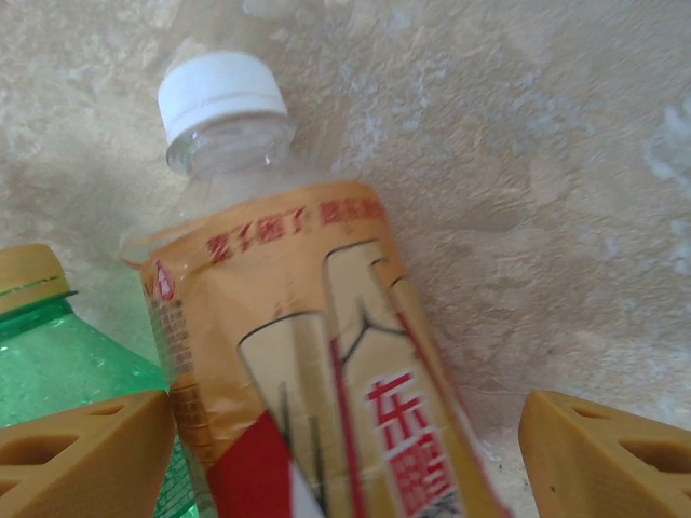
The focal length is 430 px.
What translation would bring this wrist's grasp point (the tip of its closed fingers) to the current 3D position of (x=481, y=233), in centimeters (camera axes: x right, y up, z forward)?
(3.6, 4.0, 1.8)

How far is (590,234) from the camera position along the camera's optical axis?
10.4cm

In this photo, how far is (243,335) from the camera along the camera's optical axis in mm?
74

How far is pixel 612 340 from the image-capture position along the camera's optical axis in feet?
0.354

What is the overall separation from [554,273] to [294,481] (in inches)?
3.15

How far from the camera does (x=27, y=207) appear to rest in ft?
0.516

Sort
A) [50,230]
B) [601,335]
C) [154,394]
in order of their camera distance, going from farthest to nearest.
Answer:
[50,230]
[601,335]
[154,394]

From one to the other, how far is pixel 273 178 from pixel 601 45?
0.260 ft

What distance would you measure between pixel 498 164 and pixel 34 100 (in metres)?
0.153

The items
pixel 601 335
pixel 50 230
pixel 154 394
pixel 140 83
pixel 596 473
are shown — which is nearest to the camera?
pixel 596 473

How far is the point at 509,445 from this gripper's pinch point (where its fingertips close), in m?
0.059

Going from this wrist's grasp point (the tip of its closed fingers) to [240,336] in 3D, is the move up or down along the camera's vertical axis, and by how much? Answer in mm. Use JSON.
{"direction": "up", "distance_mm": 20}

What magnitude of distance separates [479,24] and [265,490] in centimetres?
11.0

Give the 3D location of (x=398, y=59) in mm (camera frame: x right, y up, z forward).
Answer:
(14, 50, 108)

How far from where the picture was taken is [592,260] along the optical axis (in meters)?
0.105

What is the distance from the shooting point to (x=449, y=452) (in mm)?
75

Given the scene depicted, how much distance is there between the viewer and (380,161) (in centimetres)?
11.5

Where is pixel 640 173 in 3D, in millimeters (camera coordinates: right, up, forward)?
(69, 19, 98)

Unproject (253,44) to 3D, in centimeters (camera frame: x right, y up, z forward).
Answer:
(-2.5, 5.9, 11.8)

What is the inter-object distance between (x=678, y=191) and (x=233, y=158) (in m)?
0.101

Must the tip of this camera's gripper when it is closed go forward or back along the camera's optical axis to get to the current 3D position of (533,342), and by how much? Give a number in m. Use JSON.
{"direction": "forward", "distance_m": 0.020}

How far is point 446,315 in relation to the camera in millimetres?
120

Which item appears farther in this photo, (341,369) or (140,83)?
(140,83)

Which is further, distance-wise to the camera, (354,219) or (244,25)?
(244,25)

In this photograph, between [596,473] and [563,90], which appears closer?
[596,473]

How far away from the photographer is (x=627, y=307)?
0.105 meters
